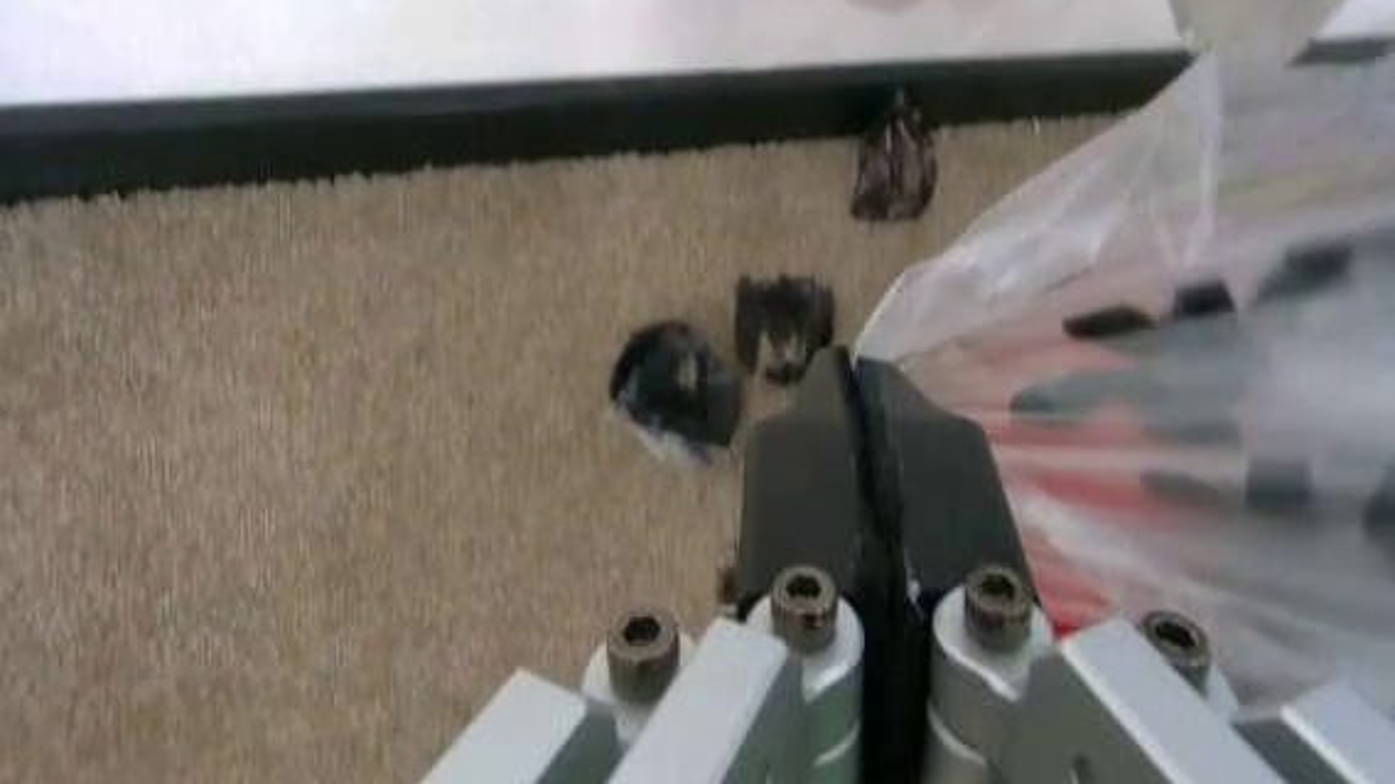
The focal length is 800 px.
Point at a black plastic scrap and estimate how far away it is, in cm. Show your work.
Pixel: (782, 318)
Edges: (735, 329), (833, 329)
Apparent span = 833 − 735 = 98 px
Real span ≈ 6.3 cm
Distance = focal length × real span ÷ apparent span = 800 × 6.3 ÷ 98 = 51.4 cm
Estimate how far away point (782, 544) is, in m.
0.101
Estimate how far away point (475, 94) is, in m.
0.425
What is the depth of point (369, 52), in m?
0.386
